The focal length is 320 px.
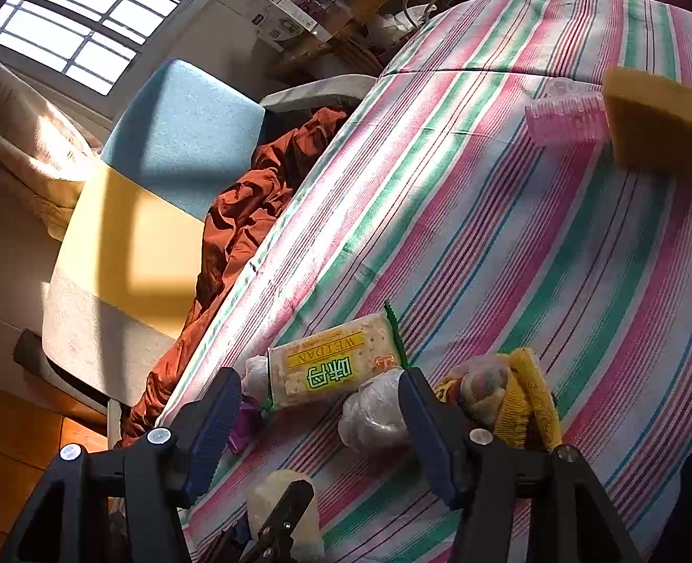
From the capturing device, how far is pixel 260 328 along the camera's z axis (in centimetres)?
34.8

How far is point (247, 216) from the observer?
0.59m

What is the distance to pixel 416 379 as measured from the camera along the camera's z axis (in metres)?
0.11

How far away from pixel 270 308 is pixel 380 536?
259 millimetres

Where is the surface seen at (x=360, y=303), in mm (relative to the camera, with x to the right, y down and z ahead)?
(12, 19, 265)

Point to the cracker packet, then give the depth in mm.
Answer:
[336,366], 214 mm

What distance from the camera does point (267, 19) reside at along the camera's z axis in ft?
2.61

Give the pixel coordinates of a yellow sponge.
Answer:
(654,126)

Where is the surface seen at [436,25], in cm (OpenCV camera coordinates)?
(15.3, -40.1, 37.0)

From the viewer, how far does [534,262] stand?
177 millimetres

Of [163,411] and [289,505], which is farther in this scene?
[163,411]

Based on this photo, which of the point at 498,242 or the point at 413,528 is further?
the point at 498,242

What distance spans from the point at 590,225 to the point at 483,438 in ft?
0.52

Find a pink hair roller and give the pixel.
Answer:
[568, 118]

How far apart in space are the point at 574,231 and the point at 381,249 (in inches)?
6.29

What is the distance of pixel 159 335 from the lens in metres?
0.90

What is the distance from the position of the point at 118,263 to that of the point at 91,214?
17.8cm

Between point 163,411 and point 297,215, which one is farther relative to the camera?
point 163,411

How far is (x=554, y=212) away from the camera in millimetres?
176

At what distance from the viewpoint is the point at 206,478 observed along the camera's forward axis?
0.233ft
